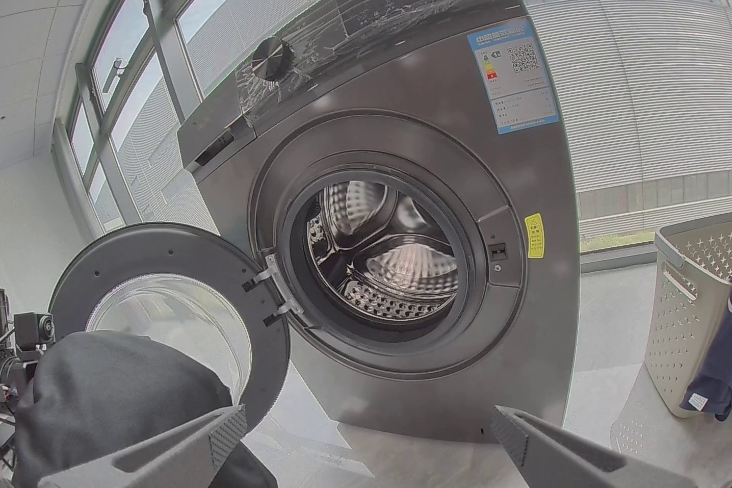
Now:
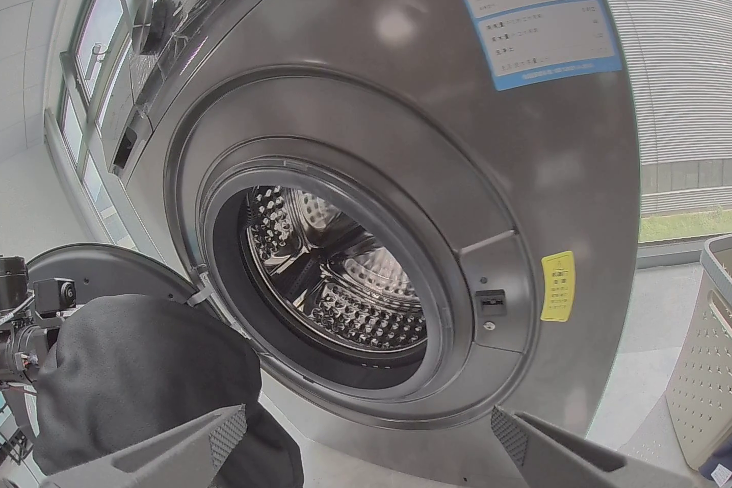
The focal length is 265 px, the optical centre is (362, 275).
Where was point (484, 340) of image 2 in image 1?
[494, 280]
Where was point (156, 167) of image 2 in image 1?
[249, 166]
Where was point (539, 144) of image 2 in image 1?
[518, 159]
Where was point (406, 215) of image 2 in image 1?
[447, 199]
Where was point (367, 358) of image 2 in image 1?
[400, 325]
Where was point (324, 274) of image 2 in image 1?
[351, 270]
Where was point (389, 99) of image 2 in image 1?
[443, 135]
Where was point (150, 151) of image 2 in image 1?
[245, 153]
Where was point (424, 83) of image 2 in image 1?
[462, 129]
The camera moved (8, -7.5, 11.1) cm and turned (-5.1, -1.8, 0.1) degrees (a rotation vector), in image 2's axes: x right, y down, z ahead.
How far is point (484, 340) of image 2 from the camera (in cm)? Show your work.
Same point in image 1: (494, 280)
Lens distortion: too large to triangulate
Estimated depth ≈ 20.2 cm
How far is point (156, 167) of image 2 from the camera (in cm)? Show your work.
Same point in image 1: (249, 166)
Lens distortion: too large to triangulate
Estimated depth ≈ 26.1 cm
